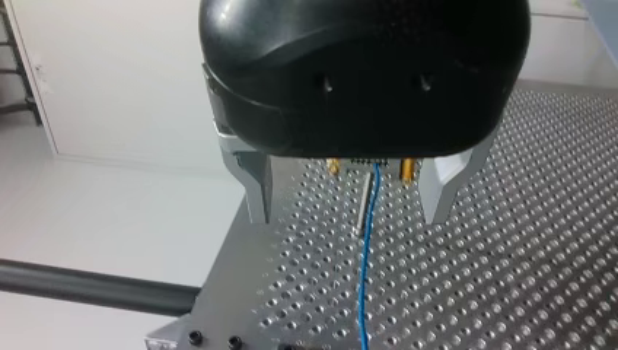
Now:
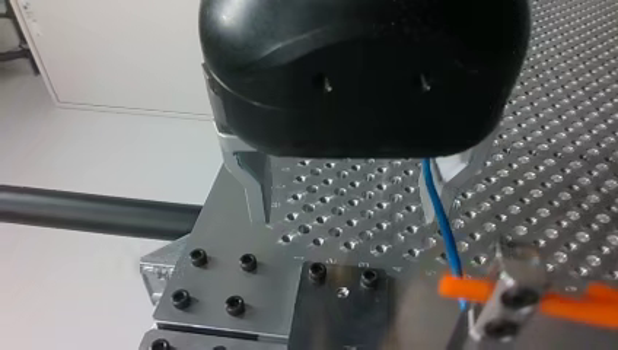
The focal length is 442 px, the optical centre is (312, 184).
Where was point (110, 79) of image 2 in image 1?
[110, 135]
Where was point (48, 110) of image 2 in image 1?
[48, 161]
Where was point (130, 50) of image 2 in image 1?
[132, 110]
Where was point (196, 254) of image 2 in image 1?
[193, 335]
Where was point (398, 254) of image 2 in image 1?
[355, 338]
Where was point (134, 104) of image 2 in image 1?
[132, 159]
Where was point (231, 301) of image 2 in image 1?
out of view
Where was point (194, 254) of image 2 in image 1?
[192, 335]
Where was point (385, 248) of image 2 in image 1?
[345, 333]
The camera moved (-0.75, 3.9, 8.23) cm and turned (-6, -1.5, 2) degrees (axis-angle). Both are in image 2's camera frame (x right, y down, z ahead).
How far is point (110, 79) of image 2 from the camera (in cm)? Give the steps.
In image 1: (110, 135)
Lens distortion: small
Without the rotation = (110, 135) rotated by (6, 1.5, -2) degrees = (118, 95)
Disparity in y = 95 - 79 = 16 px
Pixels from centre = 95 - 184 = -89 px
Depth = (focal length × move down - pixels from centre × move ahead) / disparity = (442 × 3.9 - (-89) × 8.23) / 16 = (1723.8 - (-732.47)) / 16 = 2456.27 / 16 = 153.5 cm
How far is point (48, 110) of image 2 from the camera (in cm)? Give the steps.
In image 1: (48, 161)
Lens distortion: small
Without the rotation = (48, 161) rotated by (6, 1.5, -2) degrees = (60, 124)
Disparity in y = 124 - 110 = 14 px
Pixels from centre = 124 - 184 = -60 px
Depth = (focal length × move down - pixels from centre × move ahead) / disparity = (442 × 3.9 - (-60) × 8.23) / 14 = (1723.8 - (-493.8)) / 14 = 2217.6 / 14 = 158.4 cm
